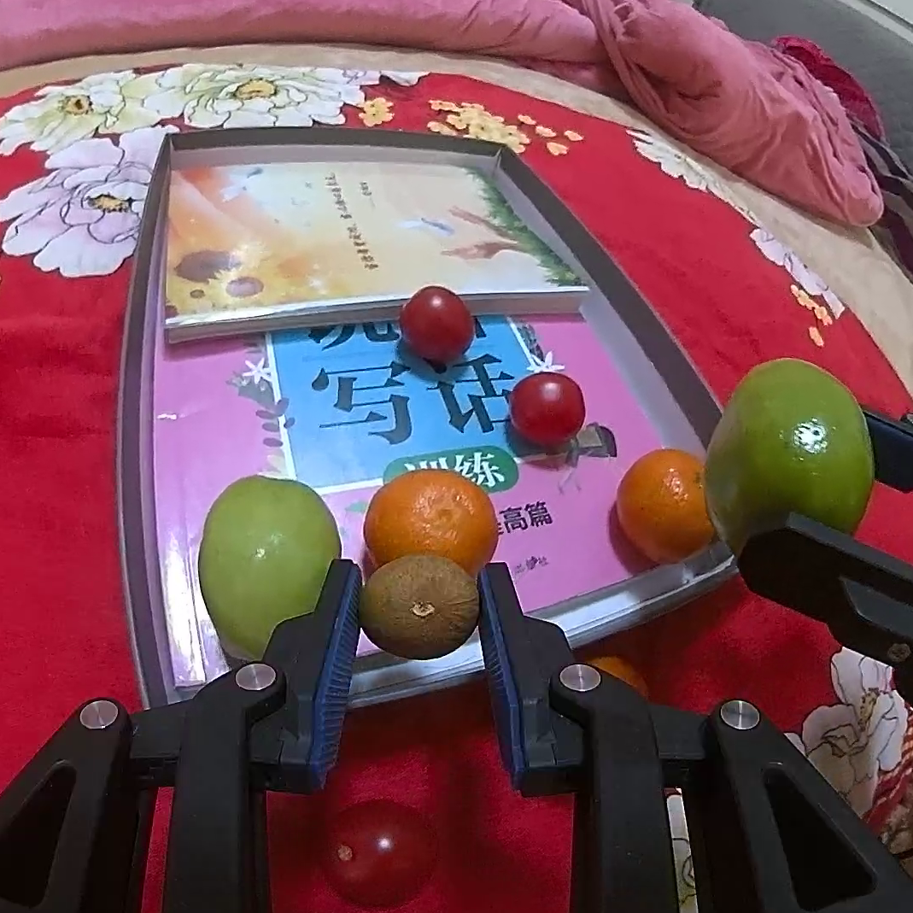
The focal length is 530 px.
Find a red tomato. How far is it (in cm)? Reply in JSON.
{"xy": [436, 320], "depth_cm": 20.2}
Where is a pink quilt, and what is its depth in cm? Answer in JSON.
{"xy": [541, 1], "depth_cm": 55.3}
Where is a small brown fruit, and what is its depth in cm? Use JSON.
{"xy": [418, 605], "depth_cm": 10.5}
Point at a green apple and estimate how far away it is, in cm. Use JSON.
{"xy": [271, 536], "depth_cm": 12.2}
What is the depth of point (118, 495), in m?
0.123
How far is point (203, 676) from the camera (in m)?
0.129
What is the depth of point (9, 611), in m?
0.123
